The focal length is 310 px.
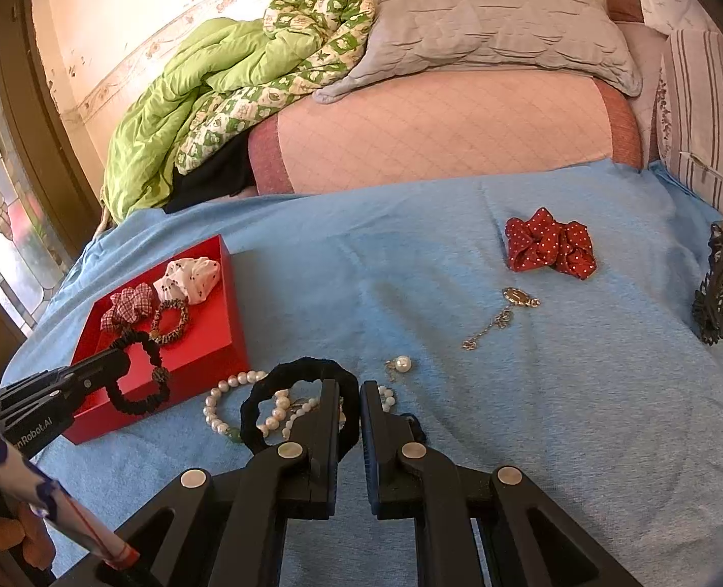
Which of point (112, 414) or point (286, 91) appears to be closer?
point (112, 414)

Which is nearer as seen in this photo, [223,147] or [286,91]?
[286,91]

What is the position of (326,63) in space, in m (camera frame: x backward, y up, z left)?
(-0.443, 0.413, 0.055)

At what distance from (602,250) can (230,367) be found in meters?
0.376

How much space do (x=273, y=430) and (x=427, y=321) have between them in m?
0.144

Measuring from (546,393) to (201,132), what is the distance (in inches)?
28.22

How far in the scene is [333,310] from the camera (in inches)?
11.06

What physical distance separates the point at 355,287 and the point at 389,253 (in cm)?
6.1

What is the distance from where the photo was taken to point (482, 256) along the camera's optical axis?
0.955ft

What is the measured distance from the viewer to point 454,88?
43.4cm

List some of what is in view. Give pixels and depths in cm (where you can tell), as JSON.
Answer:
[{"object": "thicker black hair tie", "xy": [295, 402]}, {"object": "blue cloth", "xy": [579, 415], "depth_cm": 15.1}, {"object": "red dotted scrunchie", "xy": [551, 243], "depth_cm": 23.2}, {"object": "small chain", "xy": [500, 316]}, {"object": "loose pearl earring", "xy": [401, 364], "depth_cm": 21.3}, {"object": "thin black hair tie", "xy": [140, 374]}]

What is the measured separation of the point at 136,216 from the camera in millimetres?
586

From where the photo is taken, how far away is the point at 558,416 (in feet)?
0.513

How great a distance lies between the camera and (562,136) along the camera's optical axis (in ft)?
1.362

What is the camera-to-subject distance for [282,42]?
41.3 cm

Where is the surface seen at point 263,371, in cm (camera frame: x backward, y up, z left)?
(-24.1, -6.4, 8.0)

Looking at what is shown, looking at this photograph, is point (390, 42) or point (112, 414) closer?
point (112, 414)

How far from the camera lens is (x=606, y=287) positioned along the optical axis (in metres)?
0.218
